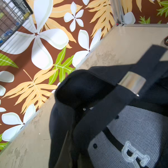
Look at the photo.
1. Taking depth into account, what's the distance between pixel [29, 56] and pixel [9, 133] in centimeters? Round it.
roughly 39 cm
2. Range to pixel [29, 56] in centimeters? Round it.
roughly 36 cm
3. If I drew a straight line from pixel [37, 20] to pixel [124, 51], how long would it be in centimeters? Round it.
roughly 35 cm
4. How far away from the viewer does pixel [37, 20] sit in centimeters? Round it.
roughly 32 cm
